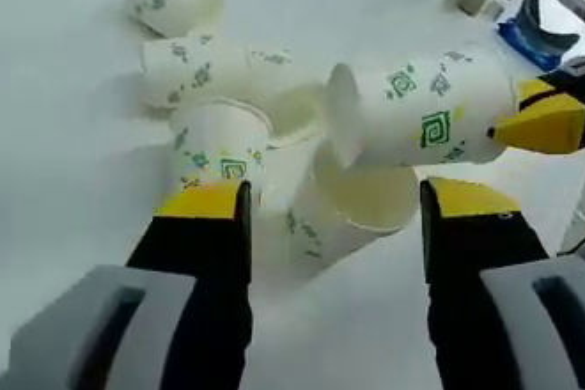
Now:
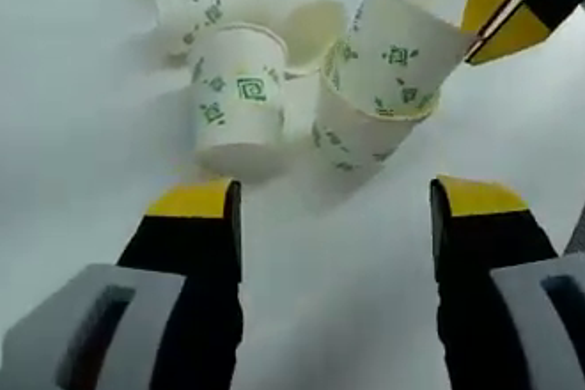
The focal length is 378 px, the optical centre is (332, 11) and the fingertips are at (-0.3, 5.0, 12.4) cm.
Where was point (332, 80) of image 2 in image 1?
[311, 167]
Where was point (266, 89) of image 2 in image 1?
[249, 172]
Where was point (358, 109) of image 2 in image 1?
[334, 203]
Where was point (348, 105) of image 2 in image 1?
[324, 196]
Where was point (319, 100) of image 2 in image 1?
[298, 186]
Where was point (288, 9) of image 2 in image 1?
[277, 87]
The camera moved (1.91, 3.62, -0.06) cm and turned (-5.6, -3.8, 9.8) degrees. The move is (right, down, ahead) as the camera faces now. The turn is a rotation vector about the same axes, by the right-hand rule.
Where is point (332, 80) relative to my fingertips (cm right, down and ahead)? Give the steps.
Same point in image 1: (311, 167)
Lens distortion: too large to triangulate
Depth by eye ≈ 21.1 cm
Right of the camera = (x - centre x) * depth / focal length = (332 - 332) * 21.1 / 378 = 0.0 cm
Down from the camera = (y - centre y) * depth / focal length = (80 - 11) * 21.1 / 378 = 3.9 cm
From the fingertips = (right, down, depth) - fingertips = (0.0, 3.9, 21.1) - (-0.3, 5.0, 12.4) = (0.3, -1.1, 8.7) cm
Between the fingers? no
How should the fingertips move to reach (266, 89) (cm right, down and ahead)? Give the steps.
Same point in image 1: (249, 172)
Lens distortion: too large to triangulate
Depth by eye ≈ 22.7 cm
Right of the camera = (x - centre x) * depth / focal length = (266 - 332) * 22.7 / 378 = -4.0 cm
Down from the camera = (y - centre y) * depth / focal length = (89 - 11) * 22.7 / 378 = 4.7 cm
From the fingertips = (right, down, depth) - fingertips = (-4.0, 4.7, 22.7) - (-0.3, 5.0, 12.4) = (-3.7, -0.3, 10.3) cm
Between the fingers? no
